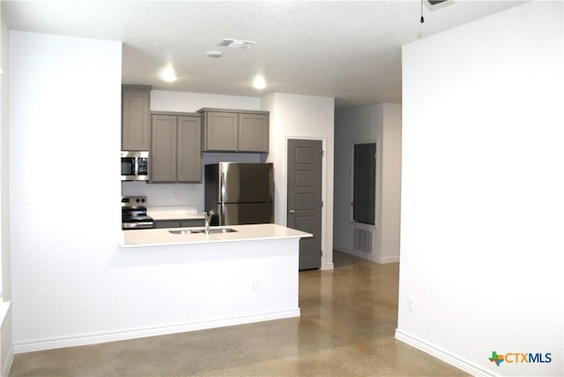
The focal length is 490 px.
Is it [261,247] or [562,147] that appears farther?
[261,247]

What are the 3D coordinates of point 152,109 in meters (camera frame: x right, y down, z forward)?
(-1.81, -1.11, 6.78)

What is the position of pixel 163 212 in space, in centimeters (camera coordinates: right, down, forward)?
(-169, 34, 693)

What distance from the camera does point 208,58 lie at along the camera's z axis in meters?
4.80

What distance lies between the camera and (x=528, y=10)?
3.18 metres

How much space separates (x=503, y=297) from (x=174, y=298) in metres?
2.76

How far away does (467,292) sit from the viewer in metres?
3.65

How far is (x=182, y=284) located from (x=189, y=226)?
209 centimetres

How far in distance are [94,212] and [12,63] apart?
1.34 metres

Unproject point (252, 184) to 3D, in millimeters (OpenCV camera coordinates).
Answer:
(-403, -48, 6637)

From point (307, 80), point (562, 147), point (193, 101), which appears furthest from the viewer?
point (193, 101)

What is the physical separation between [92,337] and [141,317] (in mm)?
424

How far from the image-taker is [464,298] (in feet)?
12.0

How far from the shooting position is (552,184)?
306 cm

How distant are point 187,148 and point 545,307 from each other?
190 inches

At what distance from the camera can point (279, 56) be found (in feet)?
15.3

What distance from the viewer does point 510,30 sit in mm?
3311

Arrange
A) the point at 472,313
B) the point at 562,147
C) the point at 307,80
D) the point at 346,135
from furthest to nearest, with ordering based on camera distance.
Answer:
the point at 346,135 > the point at 307,80 > the point at 472,313 > the point at 562,147

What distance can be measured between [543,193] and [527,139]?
0.38 meters

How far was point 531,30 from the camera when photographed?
10.4 feet

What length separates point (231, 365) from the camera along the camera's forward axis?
3.72 metres

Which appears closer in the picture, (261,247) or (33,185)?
(33,185)

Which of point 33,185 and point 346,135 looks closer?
point 33,185
